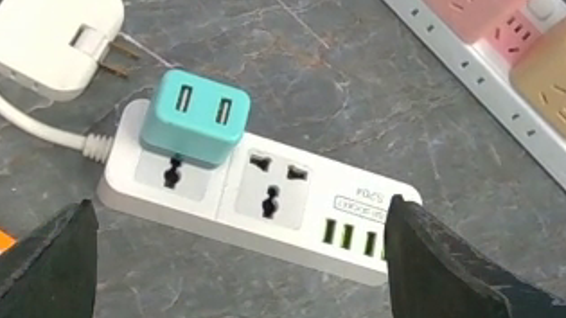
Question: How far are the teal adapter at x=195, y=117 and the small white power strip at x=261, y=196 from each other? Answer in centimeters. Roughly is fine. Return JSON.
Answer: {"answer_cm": 7}

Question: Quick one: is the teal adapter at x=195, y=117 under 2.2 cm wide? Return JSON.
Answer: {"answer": false}

